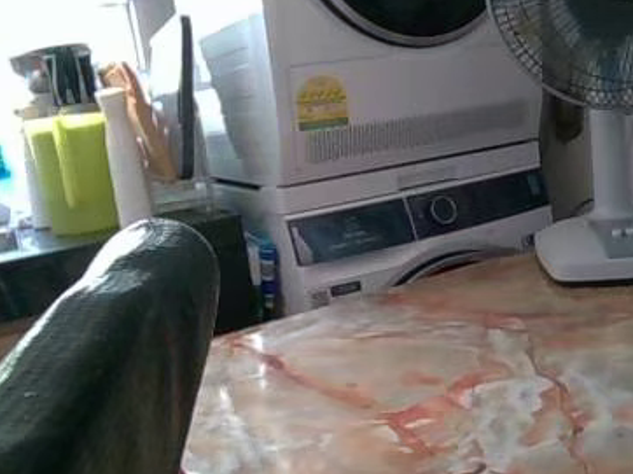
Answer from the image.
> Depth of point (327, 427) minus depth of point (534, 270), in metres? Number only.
-0.411
